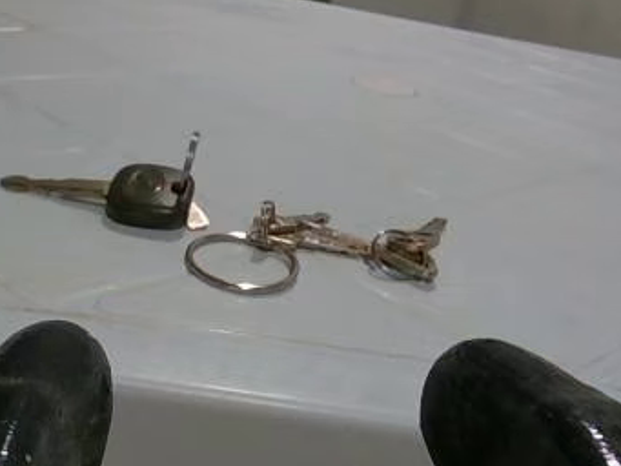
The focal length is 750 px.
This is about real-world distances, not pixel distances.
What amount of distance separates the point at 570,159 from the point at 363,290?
10.97 inches

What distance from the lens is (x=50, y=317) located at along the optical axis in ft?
0.728

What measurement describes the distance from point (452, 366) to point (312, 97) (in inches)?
17.08

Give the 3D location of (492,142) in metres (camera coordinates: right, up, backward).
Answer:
(0.117, 0.058, -0.508)

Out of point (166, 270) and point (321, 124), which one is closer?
point (166, 270)

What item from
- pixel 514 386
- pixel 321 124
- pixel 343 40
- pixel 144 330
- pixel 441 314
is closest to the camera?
pixel 514 386

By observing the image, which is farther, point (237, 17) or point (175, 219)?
point (237, 17)

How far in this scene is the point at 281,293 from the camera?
0.267 m

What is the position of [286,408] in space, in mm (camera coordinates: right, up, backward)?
(-7, -51, -214)

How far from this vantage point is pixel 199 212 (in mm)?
310

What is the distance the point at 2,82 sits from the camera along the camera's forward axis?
420mm

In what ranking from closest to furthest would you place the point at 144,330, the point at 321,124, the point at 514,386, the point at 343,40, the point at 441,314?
the point at 514,386, the point at 144,330, the point at 441,314, the point at 321,124, the point at 343,40

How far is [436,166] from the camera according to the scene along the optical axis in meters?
0.439

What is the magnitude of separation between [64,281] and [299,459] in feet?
0.324

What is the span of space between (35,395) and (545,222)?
348 mm

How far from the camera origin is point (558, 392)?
8.3cm

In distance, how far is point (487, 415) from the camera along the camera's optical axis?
0.090 metres

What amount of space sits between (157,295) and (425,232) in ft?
0.445

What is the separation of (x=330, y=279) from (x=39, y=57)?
30.3 centimetres

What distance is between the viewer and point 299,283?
0.276 meters

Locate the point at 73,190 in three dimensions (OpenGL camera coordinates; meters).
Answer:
(-0.098, 0.018, -0.300)

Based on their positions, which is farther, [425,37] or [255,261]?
[425,37]

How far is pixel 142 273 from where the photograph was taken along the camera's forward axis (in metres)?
0.259
